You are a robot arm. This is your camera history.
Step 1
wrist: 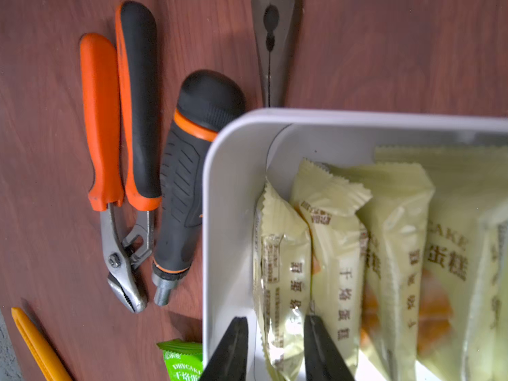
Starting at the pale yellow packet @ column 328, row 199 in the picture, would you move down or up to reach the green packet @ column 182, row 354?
Down
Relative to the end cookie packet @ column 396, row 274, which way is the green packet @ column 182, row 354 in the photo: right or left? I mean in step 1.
Left
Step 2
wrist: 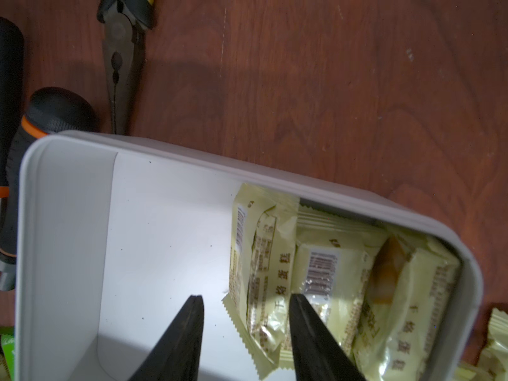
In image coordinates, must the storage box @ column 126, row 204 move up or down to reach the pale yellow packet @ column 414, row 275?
Down
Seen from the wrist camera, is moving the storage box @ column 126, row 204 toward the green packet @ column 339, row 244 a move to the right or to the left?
Right
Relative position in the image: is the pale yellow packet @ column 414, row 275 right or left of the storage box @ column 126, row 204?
Right
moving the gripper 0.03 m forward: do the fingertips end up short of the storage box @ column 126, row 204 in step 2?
Yes
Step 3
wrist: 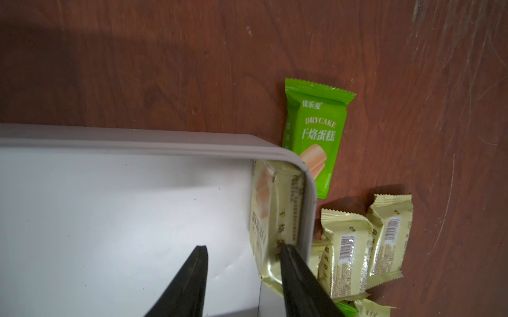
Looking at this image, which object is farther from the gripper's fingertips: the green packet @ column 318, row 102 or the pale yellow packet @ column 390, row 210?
The pale yellow packet
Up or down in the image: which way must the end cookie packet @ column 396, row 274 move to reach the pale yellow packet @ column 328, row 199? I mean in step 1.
Up
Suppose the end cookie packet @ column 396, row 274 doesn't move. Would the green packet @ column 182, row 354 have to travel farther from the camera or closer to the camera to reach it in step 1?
Closer
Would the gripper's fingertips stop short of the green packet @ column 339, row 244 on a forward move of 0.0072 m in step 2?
Yes
